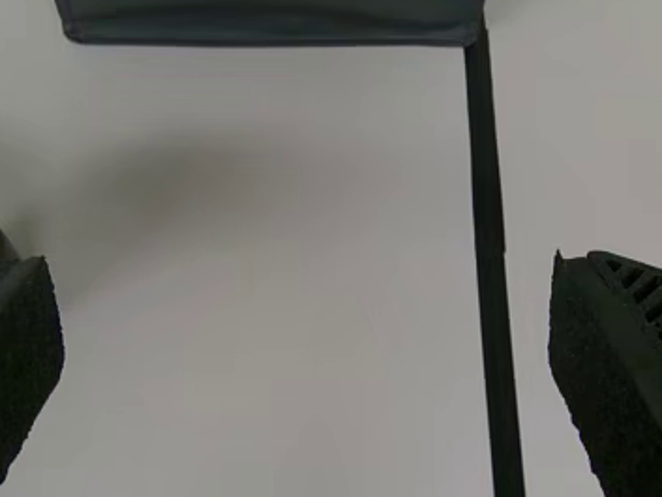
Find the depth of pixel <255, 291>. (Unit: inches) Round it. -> 18 inches
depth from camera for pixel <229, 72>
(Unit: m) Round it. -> 0.52 meters
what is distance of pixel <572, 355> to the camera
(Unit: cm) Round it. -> 11 centimeters
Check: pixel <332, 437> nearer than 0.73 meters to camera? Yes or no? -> yes
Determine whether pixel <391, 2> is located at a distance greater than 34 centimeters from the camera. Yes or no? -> yes
